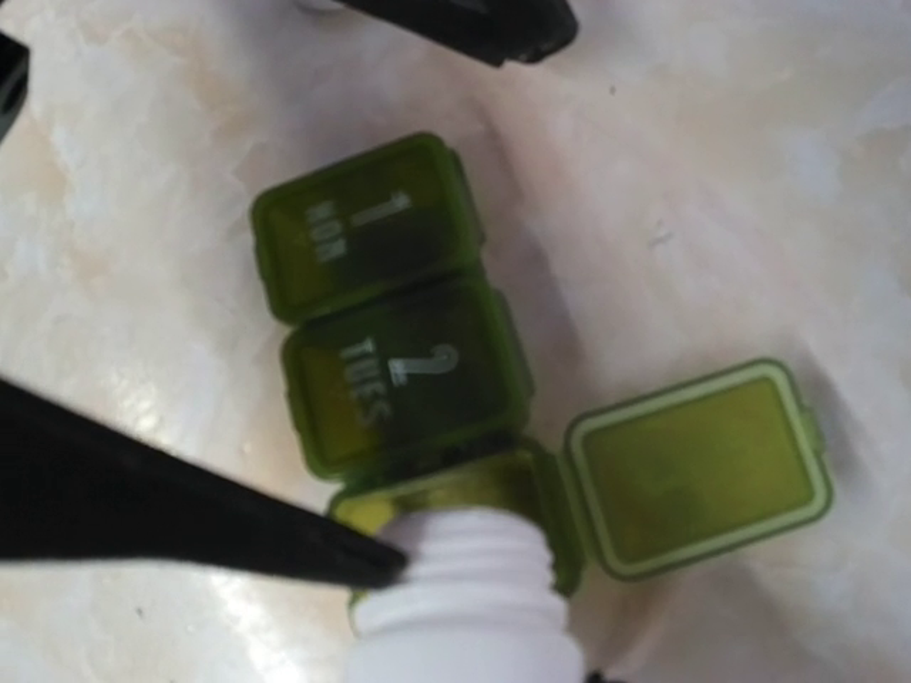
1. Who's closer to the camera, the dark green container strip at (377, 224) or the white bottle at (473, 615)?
The white bottle
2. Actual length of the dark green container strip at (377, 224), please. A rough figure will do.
4 cm
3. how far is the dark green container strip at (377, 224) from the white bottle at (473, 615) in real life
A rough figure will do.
7 cm
